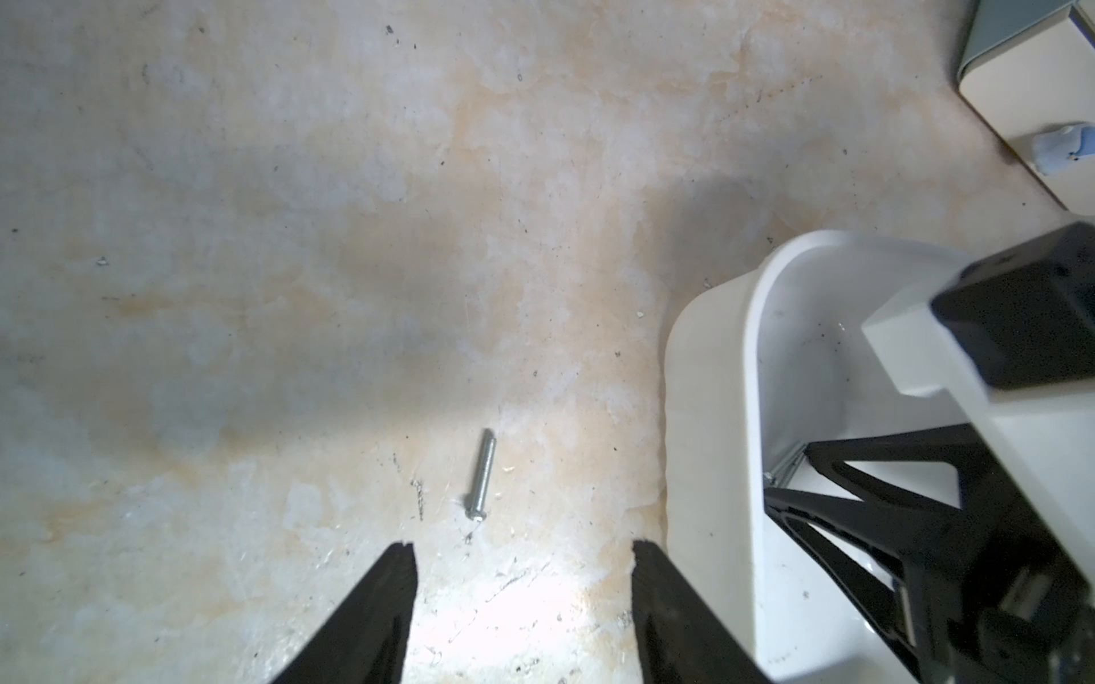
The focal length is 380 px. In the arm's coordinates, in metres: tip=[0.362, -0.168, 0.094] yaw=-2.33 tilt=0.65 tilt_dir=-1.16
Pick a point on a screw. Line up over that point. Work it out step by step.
Screw: at (477, 500)
Going straight down, the gripper lands at: (484, 485)
Gap right in the image ≈ -0.003 m
Gap up in the image ≈ -0.006 m
Image right, in the arm's axes = (cos(yaw), sin(yaw)) = (cos(-2.33), sin(-2.33)) = (-0.688, -0.725)
Image up, in the arm's axes = (-sin(yaw), cos(yaw)) = (0.725, -0.688)
Move = gap right × image right + gap up × image up = -0.003 × (-0.688, -0.725) + (-0.006) × (0.725, -0.688) = (-0.002, 0.006) m
Goal = tip + move = (0.362, -0.168) + (-0.002, 0.006) = (0.360, -0.162) m
Length of the move = √((-0.002)² + 0.006²) = 0.006 m
Lined up before the move (within 0.02 m)? 0.006 < 0.02, so yes
